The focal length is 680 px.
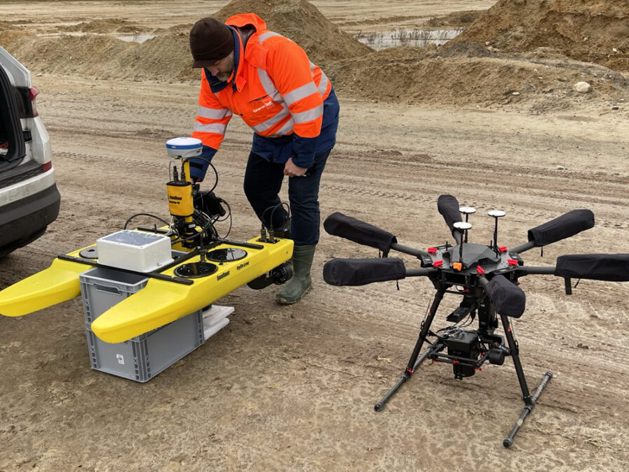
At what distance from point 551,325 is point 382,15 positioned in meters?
27.9

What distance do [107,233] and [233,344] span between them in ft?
8.12

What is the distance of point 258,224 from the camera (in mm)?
6379

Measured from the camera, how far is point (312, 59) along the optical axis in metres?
17.4

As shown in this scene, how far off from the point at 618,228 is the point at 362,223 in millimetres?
3632

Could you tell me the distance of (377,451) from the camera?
3089 mm

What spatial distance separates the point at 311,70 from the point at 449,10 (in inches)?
1143

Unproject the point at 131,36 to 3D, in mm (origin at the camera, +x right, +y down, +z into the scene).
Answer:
(-6580, -7147, 24385)

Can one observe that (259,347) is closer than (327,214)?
Yes

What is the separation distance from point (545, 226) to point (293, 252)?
183 cm

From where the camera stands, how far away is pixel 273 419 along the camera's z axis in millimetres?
3344

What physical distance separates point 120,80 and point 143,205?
40.1ft

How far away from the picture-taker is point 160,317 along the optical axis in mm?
3304

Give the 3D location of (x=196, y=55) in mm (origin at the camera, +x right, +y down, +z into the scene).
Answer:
(-669, -1019, 3832)

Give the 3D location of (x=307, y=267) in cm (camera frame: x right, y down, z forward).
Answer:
(-5, 22, 475)

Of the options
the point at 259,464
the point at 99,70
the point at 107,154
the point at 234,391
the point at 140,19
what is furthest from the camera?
the point at 140,19

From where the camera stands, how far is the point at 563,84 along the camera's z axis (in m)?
13.1

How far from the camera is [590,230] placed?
6116 mm

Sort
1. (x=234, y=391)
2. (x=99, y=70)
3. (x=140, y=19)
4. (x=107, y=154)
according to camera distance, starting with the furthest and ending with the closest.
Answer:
(x=140, y=19) > (x=99, y=70) > (x=107, y=154) > (x=234, y=391)

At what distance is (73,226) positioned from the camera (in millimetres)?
6358

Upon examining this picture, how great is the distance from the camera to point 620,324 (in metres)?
4.27

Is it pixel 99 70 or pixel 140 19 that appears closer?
pixel 99 70
